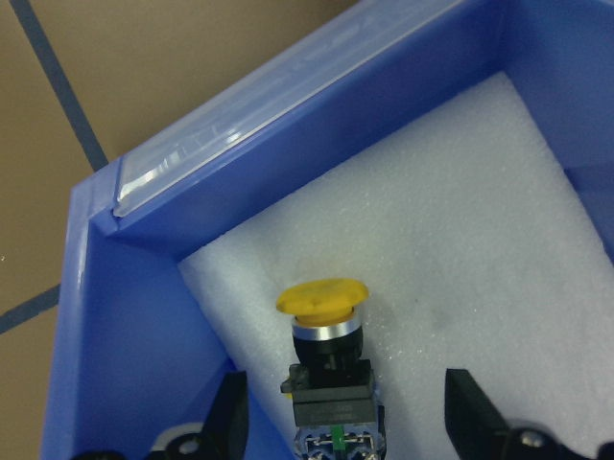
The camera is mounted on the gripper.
Prompt: Which object lies further away from the lens, the blue bin or the yellow-capped button?
Response: yellow-capped button

Prompt: So how long's the yellow-capped button, in inches? Just the number.
Response: 1.5

